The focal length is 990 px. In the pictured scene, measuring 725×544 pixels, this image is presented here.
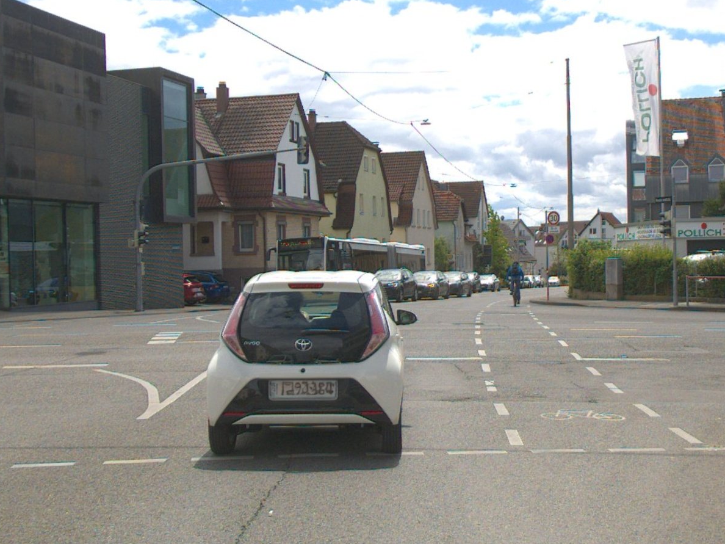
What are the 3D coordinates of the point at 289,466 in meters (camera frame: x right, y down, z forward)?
(-0.56, 1.43, 7.69)

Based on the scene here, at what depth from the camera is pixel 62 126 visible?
35.3m

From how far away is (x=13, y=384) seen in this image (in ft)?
43.6

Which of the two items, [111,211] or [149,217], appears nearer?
[111,211]

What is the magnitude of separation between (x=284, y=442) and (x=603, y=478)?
272cm

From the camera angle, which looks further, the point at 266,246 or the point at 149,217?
the point at 266,246

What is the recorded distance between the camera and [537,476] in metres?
7.39

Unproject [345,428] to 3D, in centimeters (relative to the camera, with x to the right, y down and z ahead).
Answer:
(-13, 115, 762)

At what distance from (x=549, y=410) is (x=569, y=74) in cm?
3925

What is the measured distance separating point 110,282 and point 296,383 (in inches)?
1286

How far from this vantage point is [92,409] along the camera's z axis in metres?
11.0

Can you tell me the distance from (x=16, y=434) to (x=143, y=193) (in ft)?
107

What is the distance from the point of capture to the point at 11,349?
18.2 m

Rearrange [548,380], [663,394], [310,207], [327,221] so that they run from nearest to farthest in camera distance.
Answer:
1. [663,394]
2. [548,380]
3. [310,207]
4. [327,221]

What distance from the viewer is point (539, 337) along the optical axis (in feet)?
64.7

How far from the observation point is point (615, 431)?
936 cm

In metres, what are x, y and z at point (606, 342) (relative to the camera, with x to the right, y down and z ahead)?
(4.75, 1.32, 19.01)

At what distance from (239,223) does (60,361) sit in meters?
36.9

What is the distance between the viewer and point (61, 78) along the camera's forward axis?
35459 millimetres

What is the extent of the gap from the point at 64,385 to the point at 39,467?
5.50 meters

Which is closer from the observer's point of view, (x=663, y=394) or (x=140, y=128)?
(x=663, y=394)

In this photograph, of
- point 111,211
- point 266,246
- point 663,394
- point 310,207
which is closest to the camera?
point 663,394

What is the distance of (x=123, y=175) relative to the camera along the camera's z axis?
1571 inches
